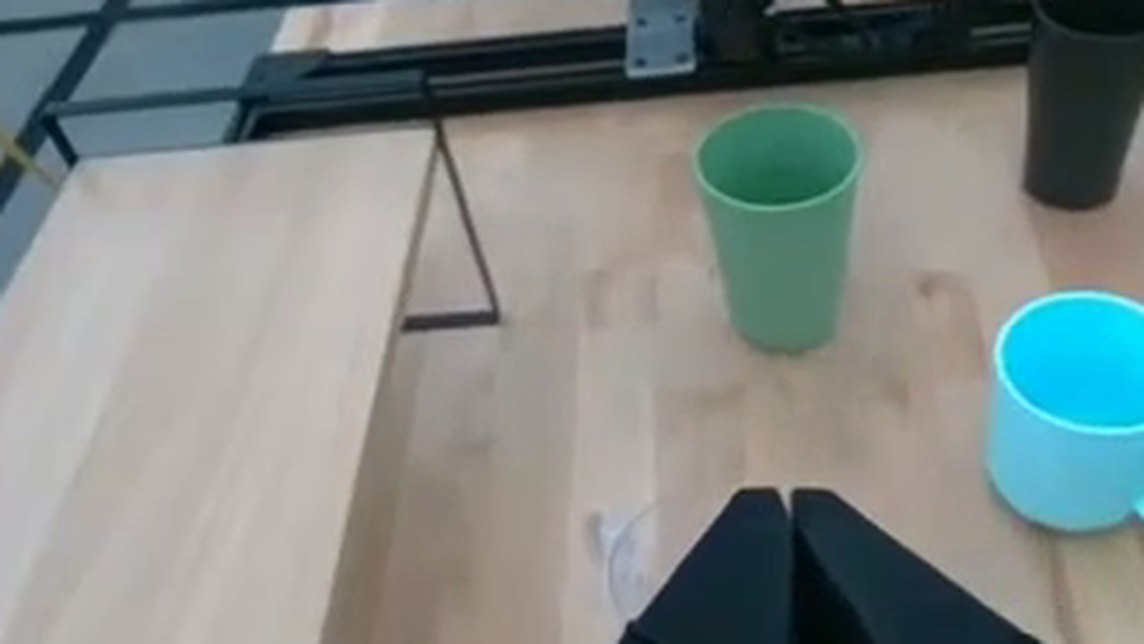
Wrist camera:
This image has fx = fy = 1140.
Prompt: How broad is the green cup? Answer in cm. Digits only.
Response: 7.0

Prompt: I need to know which is nearer the camera, the black tumbler or the mug located at (1089, 358).
Response: mug

Prompt: how far the green cup located at (781, 152) from the black tumbler located at (1100, 5)
Answer in cm. Digits only.
Response: 22.1

